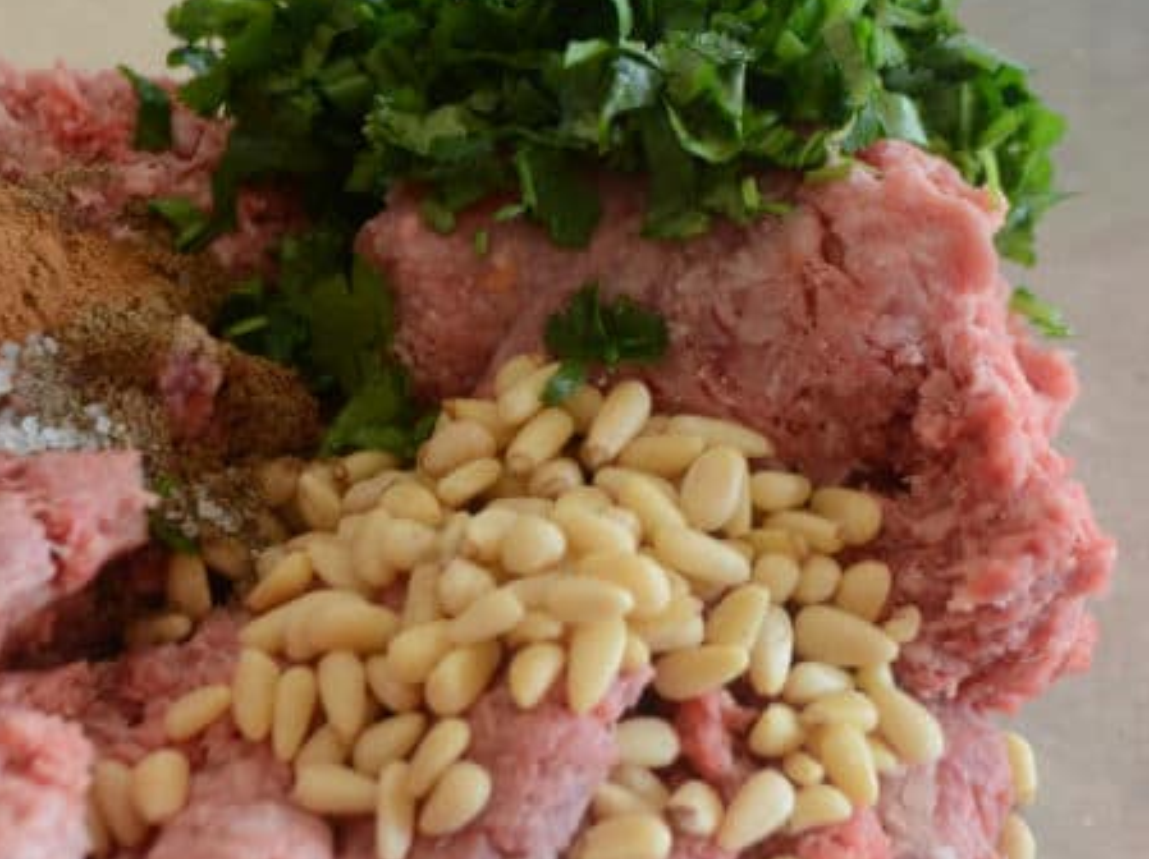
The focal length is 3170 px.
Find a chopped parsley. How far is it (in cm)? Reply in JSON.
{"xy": [615, 44], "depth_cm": 41.1}
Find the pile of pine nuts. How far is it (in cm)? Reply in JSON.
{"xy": [574, 625], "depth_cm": 38.4}
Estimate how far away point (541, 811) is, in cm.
37.5
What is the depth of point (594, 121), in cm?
40.9
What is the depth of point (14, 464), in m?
0.402
